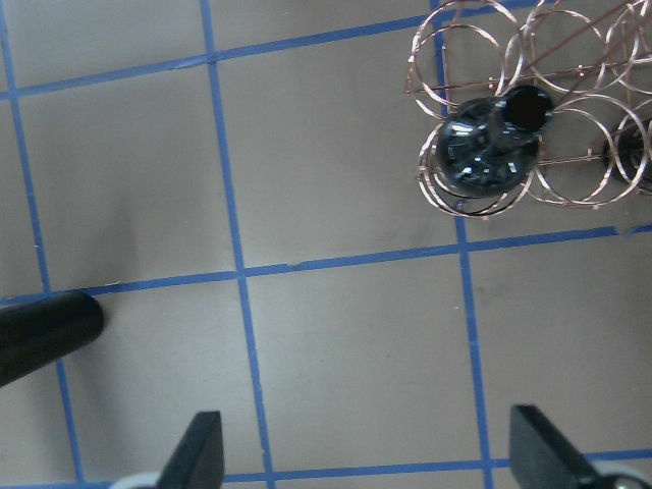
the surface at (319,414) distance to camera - 533 mm
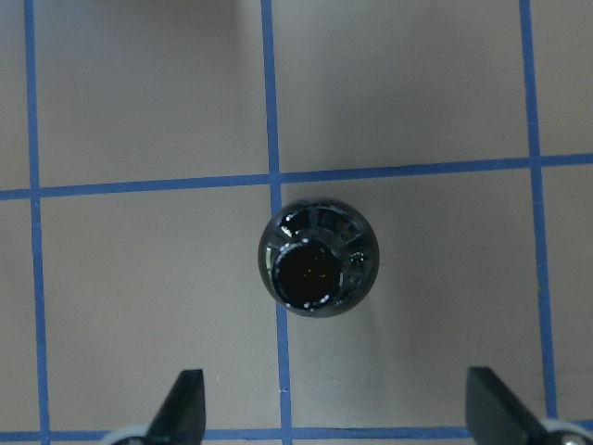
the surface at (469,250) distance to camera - 395 mm
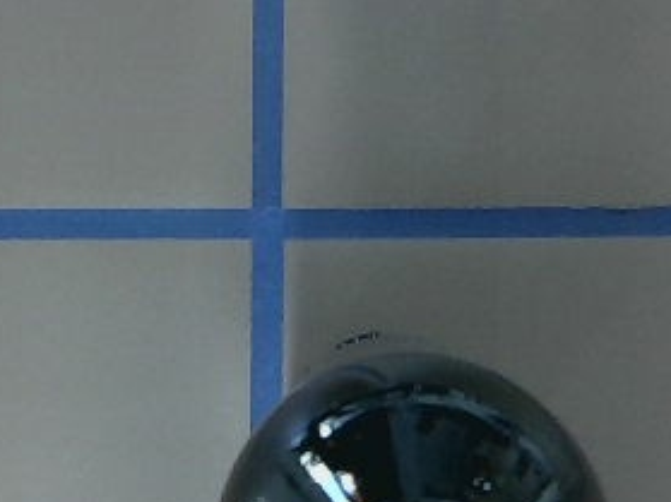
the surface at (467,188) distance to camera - 355 mm
